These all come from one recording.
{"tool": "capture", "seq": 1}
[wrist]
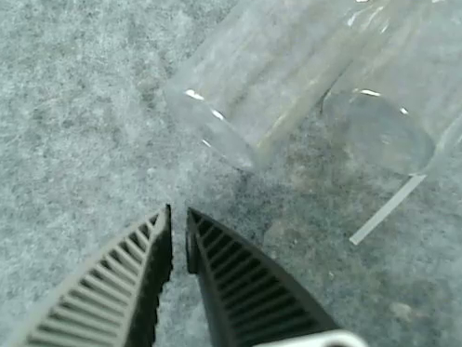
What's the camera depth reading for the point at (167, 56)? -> Close to 159 millimetres.
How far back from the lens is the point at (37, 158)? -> Its depth is about 152 millimetres.
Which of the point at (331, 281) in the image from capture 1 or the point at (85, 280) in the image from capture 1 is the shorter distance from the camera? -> Pretty sure it's the point at (85, 280) in the image from capture 1.
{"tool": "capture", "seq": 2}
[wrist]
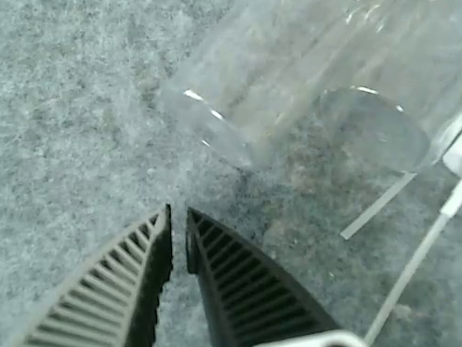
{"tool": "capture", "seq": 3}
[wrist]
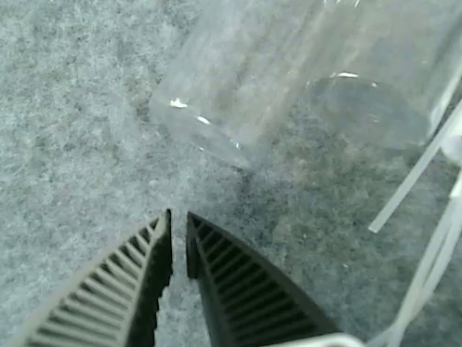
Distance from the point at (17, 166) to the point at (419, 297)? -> That's roughly 150 millimetres.
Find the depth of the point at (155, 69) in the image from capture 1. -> 158 millimetres from the camera.
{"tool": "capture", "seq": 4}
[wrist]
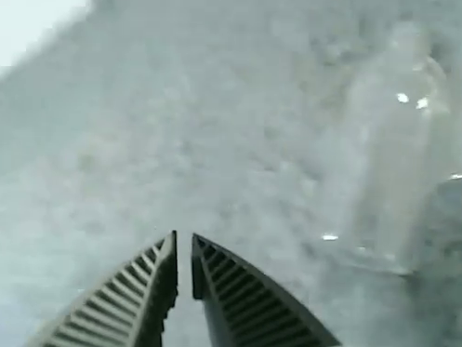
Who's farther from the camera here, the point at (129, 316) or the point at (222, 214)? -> The farther one is the point at (222, 214).
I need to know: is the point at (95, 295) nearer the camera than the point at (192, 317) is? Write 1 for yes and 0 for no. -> 1
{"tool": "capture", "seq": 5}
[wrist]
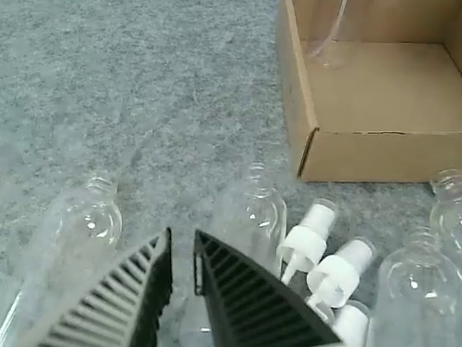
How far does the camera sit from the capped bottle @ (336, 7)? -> 399 millimetres, roughly.
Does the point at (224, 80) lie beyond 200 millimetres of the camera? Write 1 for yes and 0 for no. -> 1
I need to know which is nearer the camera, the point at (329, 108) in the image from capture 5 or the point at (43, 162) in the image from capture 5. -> The point at (43, 162) in the image from capture 5 sits closer.
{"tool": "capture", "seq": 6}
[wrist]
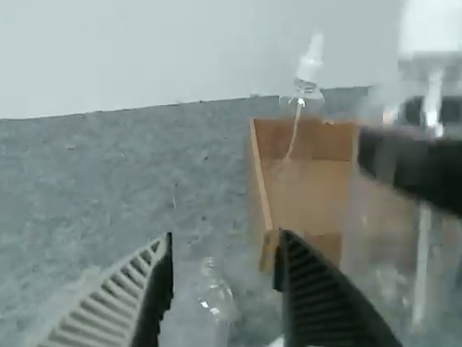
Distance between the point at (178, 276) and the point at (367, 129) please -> Straight line: 274 millimetres.
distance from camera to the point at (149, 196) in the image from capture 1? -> Close to 149 millimetres.
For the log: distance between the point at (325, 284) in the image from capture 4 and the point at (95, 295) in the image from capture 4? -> I get 118 millimetres.
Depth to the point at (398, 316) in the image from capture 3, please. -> The point at (398, 316) in the image from capture 3 sits about 137 millimetres away.
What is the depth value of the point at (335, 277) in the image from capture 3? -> 141 millimetres or so.
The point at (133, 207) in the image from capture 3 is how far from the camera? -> It's about 151 millimetres away.
